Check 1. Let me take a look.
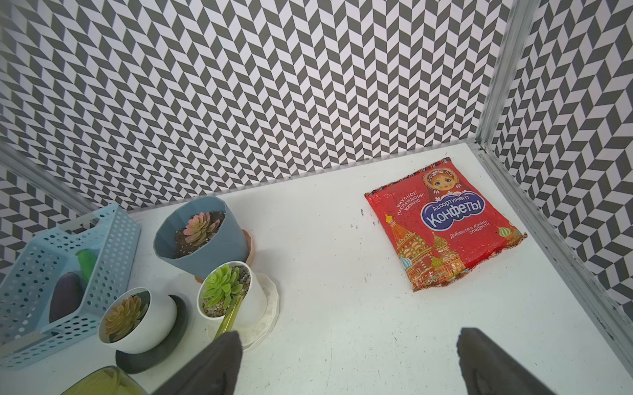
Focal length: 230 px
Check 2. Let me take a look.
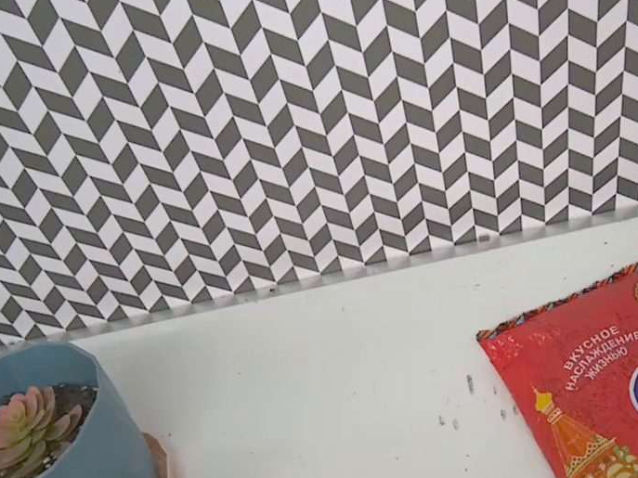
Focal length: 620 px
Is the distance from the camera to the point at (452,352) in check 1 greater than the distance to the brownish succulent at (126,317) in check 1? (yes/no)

no

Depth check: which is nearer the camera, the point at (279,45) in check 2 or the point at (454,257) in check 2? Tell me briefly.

The point at (279,45) in check 2 is in front.

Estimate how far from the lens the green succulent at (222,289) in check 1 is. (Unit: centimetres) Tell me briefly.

Around 37.7 cm.

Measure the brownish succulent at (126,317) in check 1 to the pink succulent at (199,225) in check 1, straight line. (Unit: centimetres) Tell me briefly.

My estimate is 18.4 cm.

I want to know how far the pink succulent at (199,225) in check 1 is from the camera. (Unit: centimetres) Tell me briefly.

About 44.8 cm.

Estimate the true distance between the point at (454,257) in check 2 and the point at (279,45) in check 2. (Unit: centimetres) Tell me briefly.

I get 26.0 cm.

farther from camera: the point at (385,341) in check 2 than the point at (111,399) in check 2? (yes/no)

yes

